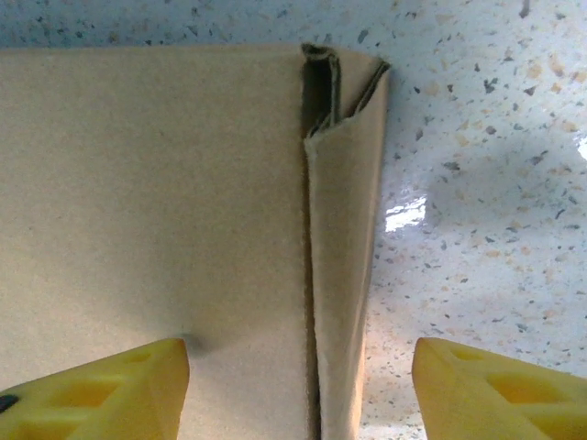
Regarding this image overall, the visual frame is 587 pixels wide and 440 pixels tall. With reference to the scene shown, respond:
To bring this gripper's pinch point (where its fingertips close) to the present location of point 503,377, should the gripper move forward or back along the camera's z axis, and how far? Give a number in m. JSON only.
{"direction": "back", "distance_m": 0.022}

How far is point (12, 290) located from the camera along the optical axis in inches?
4.91

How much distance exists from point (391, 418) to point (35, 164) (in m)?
0.180

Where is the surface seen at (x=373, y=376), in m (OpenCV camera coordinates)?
(0.036, 0.070, 0.163)

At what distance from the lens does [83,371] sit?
0.073m

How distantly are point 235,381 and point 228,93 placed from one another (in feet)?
0.277

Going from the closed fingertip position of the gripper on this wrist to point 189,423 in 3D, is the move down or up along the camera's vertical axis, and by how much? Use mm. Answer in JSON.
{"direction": "down", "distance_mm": 34}

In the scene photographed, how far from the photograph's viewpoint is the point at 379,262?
129 mm

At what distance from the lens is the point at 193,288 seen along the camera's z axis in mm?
99

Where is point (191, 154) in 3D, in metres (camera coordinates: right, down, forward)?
(-0.024, -0.016, 0.082)

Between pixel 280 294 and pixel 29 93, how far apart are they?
79 mm

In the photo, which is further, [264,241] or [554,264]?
[554,264]

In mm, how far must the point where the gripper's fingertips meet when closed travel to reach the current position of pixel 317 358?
8

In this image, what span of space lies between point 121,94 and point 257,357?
0.254 feet

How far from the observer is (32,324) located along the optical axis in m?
0.130

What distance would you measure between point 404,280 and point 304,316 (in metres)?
0.052

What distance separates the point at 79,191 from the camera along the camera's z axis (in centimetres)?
9.7

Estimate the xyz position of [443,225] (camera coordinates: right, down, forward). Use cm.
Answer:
(4.7, 0.1, 11.3)

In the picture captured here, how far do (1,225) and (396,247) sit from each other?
12.8cm

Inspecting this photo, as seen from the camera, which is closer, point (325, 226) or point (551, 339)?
point (325, 226)

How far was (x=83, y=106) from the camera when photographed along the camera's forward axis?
0.085 meters

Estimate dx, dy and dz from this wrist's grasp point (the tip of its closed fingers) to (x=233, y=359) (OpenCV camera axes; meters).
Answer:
(-0.020, 0.006, 0.013)

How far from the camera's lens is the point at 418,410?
0.165 m

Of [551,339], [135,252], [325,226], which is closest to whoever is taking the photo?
[325,226]

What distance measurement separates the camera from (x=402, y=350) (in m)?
0.148

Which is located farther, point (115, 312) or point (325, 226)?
point (115, 312)

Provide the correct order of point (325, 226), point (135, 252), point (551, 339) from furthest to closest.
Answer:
1. point (551, 339)
2. point (135, 252)
3. point (325, 226)
